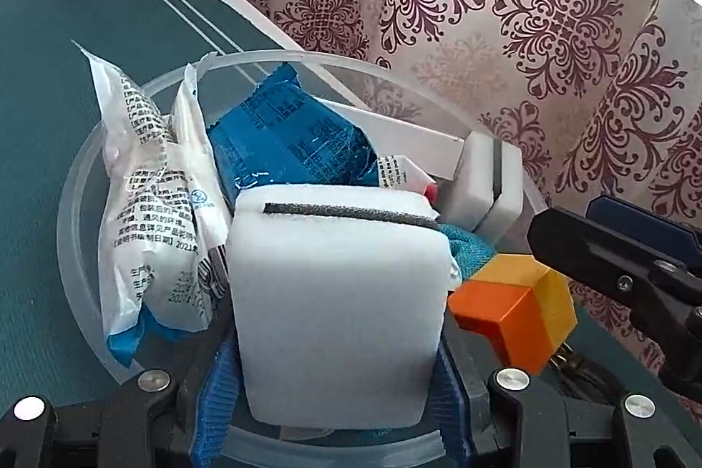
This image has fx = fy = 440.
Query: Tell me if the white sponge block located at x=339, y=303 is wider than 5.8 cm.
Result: nope
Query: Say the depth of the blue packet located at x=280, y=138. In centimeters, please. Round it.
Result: The blue packet located at x=280, y=138 sits about 15 cm away.
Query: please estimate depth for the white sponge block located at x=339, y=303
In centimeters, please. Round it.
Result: I'd estimate 9 cm.
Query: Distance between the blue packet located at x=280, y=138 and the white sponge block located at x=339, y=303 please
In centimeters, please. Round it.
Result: Around 8 cm.
